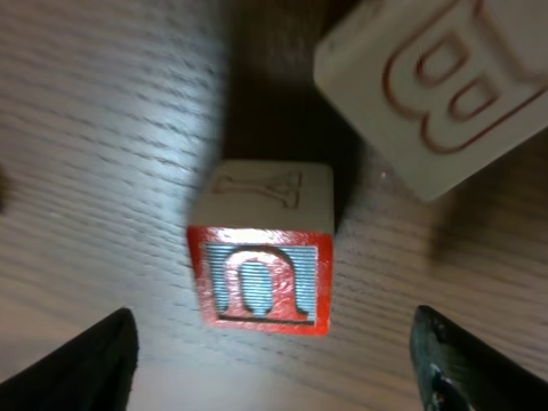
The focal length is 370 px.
the point at <483, 244>/the point at <55, 280> closer to camera: point at <483, 244>
the point at <174, 105>–the point at <518, 134> distance (m): 0.072
closer to viewer the point at <158, 331> vs the point at <518, 134>: point at <518, 134>
lens-to-point at <258, 329> distance (m): 0.086
the point at <380, 324> or the point at <174, 105> in front: point at <174, 105>
spatial distance the point at <158, 331> to the point at <55, 280> (m): 0.041
the point at <258, 329> to the point at <483, 244> dist (m): 0.066
